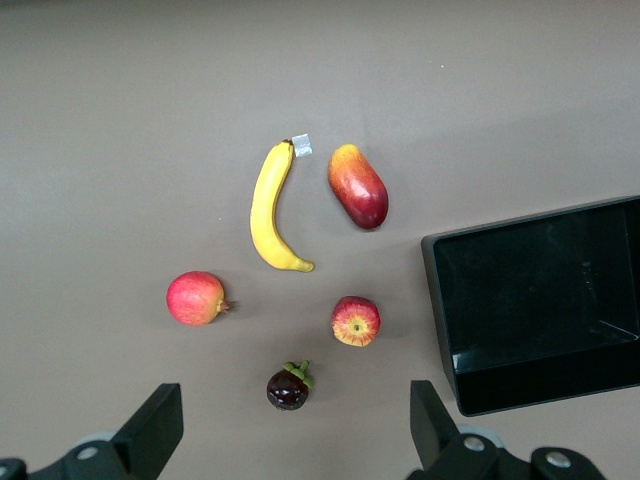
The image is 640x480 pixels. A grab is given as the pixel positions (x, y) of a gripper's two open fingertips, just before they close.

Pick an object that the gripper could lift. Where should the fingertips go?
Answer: [[332, 204], [382, 171]]

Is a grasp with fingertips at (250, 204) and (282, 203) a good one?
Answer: Yes

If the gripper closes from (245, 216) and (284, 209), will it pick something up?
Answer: Yes

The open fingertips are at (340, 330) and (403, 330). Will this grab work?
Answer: No

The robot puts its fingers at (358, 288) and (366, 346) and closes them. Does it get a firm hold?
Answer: Yes

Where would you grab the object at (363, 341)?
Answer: [[325, 324], [385, 313]]

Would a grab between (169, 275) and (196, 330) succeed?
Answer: Yes

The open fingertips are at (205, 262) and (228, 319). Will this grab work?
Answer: No

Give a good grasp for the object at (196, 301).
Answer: [[178, 272], [216, 322]]

